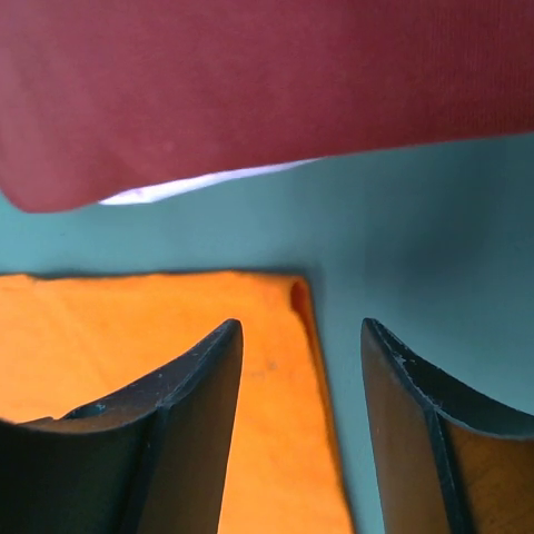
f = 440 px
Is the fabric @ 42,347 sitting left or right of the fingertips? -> left
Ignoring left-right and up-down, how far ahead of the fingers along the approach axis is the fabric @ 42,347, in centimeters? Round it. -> 6
